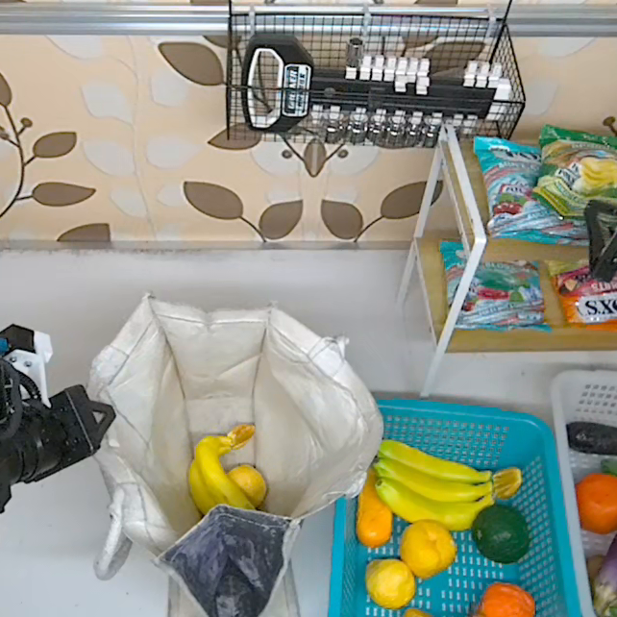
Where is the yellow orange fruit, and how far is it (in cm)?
(428, 546), 84.1 cm
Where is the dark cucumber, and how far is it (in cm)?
(604, 440), 94.2 cm
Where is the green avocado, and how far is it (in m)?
(499, 530), 0.844 m
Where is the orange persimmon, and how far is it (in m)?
(509, 608), 0.784 m
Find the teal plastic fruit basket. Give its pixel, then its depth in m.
(452, 584), 0.869 m
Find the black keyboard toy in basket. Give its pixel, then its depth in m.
(379, 94), 0.842 m
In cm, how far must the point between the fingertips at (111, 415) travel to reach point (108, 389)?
3.0
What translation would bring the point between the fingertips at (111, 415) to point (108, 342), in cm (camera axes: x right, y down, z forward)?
-0.4, -7.9, 0.0
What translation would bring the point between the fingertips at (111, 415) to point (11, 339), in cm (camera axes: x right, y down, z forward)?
-8.0, -8.5, -8.1
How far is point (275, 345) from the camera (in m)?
0.821
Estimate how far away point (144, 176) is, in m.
1.152
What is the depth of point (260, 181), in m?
1.158
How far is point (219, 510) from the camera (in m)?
0.655
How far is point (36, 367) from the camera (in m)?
0.693
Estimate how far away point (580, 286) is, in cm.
92.5
